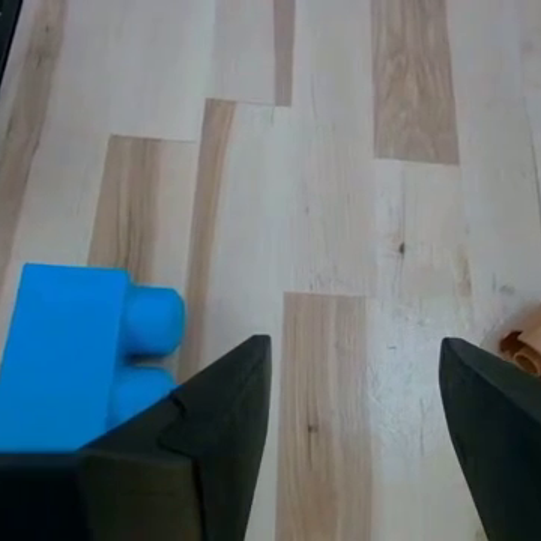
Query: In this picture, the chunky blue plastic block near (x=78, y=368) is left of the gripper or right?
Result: Left.
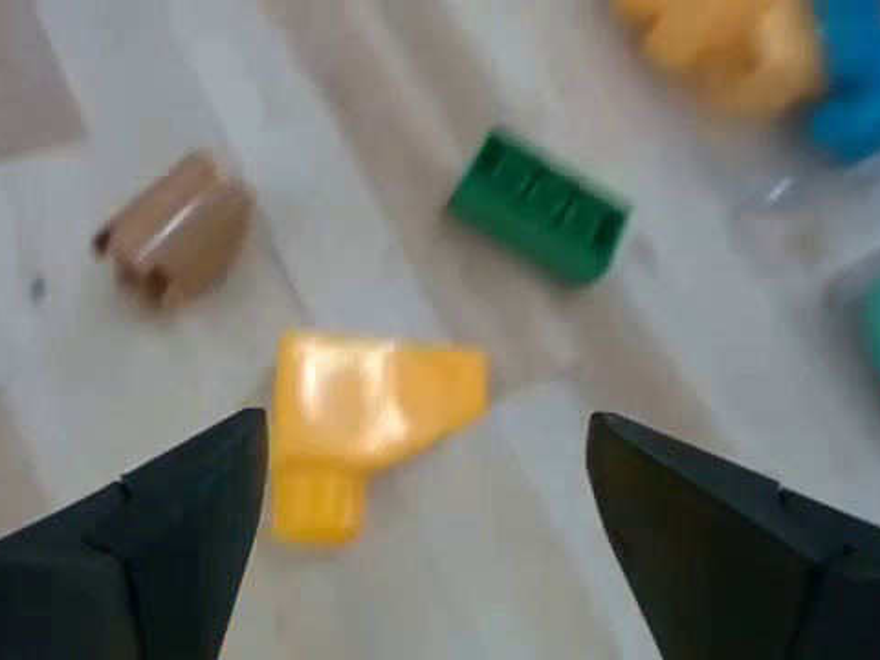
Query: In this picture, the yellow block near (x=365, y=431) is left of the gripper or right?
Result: Left.
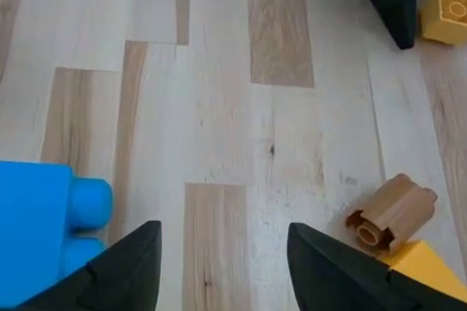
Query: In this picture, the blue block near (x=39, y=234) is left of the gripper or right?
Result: Left.
